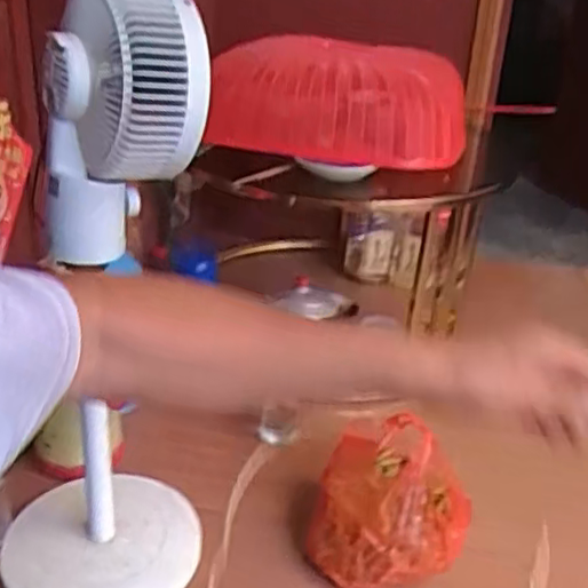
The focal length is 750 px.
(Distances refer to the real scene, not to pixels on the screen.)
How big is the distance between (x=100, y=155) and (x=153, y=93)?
0.343 feet

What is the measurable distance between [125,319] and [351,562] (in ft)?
2.410

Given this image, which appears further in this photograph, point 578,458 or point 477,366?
point 578,458

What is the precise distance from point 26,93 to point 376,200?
632 mm

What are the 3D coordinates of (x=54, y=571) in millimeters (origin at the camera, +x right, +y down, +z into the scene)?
(-348, 403, 1081)

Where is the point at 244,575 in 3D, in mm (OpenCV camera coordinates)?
(-75, 424, 1127)

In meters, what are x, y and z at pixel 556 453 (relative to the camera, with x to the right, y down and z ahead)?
(0.494, 0.300, 1.422)

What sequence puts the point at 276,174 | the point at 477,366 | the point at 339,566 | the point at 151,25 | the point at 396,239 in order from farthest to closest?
the point at 396,239
the point at 276,174
the point at 339,566
the point at 151,25
the point at 477,366

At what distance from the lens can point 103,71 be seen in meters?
0.774

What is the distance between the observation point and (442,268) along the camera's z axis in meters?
1.805

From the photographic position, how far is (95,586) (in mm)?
1068

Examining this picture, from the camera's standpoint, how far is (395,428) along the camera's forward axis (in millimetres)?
1146

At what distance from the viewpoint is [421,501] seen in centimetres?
108.7

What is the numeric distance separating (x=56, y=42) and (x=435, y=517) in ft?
2.639

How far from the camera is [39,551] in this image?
3.612 feet

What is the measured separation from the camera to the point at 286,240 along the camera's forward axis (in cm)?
195.2

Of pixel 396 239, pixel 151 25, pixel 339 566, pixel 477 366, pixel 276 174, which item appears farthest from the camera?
pixel 396 239

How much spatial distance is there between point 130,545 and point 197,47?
747 millimetres

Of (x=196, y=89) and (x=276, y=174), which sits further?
(x=276, y=174)

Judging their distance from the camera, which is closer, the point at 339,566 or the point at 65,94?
the point at 65,94

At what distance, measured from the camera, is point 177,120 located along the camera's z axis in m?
0.774

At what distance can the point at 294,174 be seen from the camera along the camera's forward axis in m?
1.342

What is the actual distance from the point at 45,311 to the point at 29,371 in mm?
35
